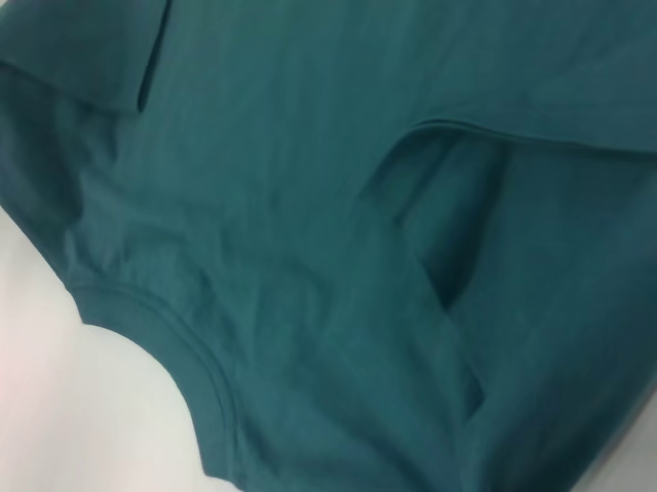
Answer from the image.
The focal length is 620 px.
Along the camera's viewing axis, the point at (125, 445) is 34.5 centimeters out.
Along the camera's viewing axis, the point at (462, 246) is 23.6 centimeters out.
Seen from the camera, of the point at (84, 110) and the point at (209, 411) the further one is the point at (84, 110).
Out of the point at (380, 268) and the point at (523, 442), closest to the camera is the point at (523, 442).
